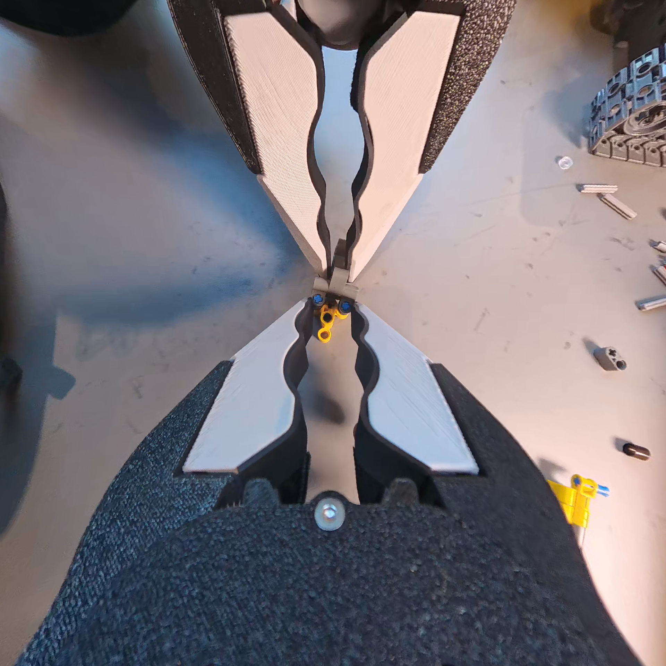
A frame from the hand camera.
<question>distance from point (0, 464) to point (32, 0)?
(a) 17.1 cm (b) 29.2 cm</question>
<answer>b</answer>
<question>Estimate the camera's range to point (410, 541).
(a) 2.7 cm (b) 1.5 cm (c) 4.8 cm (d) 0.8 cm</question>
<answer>c</answer>
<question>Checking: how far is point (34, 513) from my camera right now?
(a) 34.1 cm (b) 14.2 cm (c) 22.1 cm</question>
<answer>b</answer>
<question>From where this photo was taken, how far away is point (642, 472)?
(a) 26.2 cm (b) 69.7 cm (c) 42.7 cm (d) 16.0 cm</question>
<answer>d</answer>
